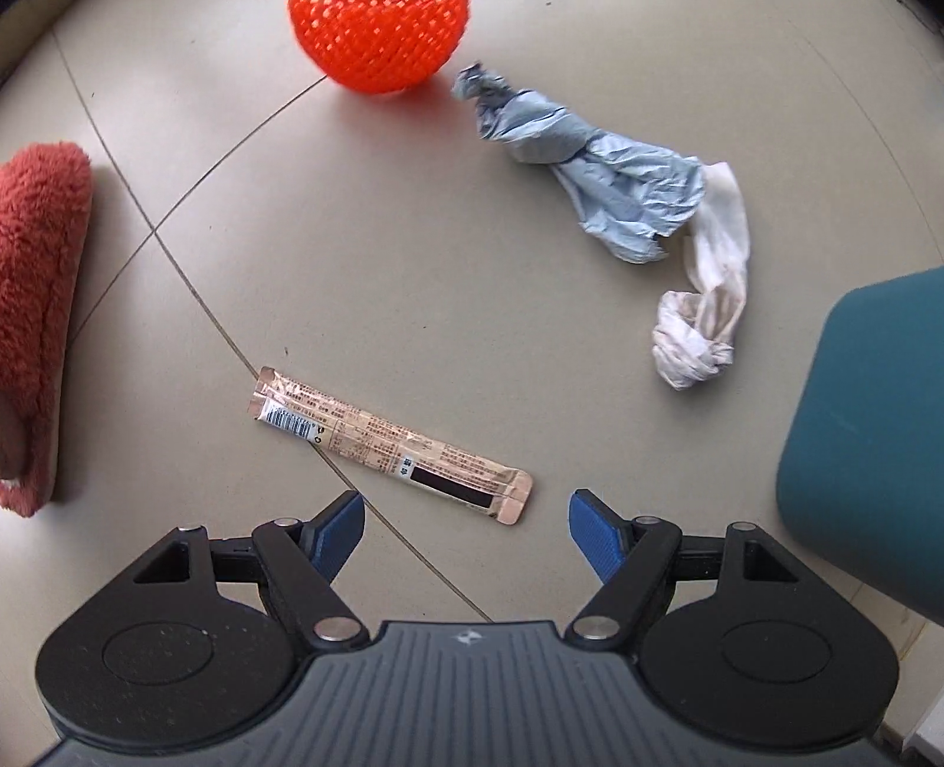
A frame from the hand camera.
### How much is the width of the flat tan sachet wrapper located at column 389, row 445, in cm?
2.6

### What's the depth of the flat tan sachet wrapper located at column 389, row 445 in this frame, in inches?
8.8

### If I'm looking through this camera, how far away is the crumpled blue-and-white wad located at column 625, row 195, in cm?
19.4

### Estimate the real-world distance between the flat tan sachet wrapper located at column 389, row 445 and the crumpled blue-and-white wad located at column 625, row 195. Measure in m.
0.176

